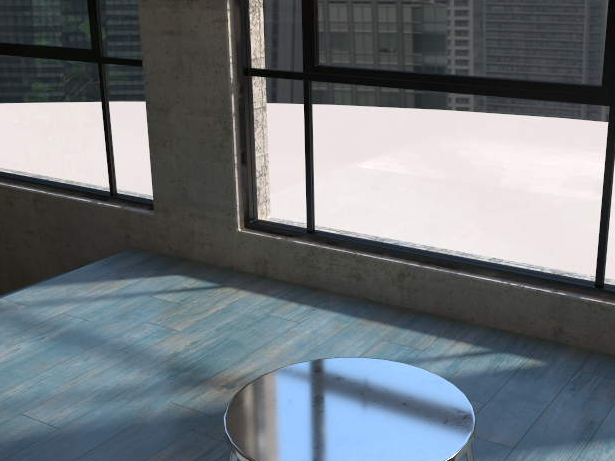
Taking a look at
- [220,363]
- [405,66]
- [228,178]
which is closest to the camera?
[220,363]

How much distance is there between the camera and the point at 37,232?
14.4ft

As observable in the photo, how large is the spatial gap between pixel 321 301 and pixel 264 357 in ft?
1.66

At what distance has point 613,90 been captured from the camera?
2689 mm

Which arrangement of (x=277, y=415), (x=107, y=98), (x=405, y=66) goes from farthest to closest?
(x=107, y=98), (x=405, y=66), (x=277, y=415)

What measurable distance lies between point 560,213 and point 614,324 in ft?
1.31

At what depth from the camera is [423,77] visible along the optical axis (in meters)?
3.05

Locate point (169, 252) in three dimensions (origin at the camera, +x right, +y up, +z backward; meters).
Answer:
(-0.60, -0.10, -3.90)

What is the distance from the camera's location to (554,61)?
9.12 ft

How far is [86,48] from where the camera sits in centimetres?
396

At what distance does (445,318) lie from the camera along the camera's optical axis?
316 cm

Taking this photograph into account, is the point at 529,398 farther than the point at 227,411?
Yes

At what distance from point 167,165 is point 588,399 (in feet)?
6.58

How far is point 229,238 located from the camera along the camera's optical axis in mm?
3675

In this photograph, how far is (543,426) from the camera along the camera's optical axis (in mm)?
2431

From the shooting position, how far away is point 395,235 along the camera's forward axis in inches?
130

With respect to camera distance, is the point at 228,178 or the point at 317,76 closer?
the point at 317,76

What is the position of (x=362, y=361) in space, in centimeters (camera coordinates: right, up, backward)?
(11, -26, -178)

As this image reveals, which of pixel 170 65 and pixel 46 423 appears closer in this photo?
pixel 46 423

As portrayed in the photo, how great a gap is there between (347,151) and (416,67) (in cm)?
44

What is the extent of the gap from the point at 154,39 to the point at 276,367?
60.4 inches

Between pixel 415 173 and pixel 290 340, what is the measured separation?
2.45 ft

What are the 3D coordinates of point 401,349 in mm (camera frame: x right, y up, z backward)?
(312, -394, -2926)
